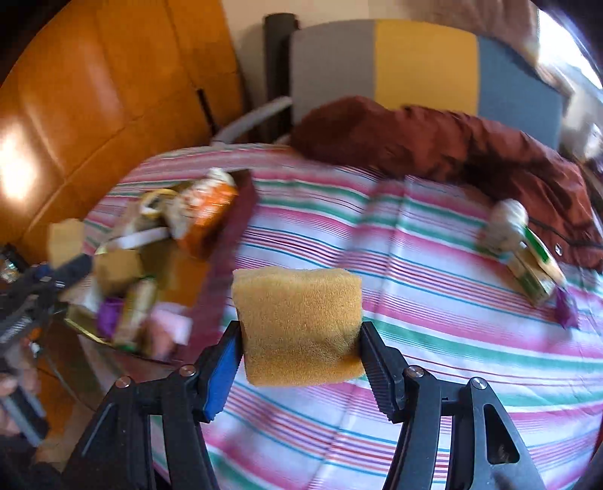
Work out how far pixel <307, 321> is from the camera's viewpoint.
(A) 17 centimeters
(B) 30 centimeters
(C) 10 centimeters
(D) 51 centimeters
C

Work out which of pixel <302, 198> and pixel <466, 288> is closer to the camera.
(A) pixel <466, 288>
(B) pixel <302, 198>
A

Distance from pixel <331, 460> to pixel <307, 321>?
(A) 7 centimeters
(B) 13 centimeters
B

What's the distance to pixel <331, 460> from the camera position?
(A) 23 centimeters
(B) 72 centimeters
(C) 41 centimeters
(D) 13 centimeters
D

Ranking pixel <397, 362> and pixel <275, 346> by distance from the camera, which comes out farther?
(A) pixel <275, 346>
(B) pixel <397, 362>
A

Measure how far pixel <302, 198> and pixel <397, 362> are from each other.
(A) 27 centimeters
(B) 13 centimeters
A

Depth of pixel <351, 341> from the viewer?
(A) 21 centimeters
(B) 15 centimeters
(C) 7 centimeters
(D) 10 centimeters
D

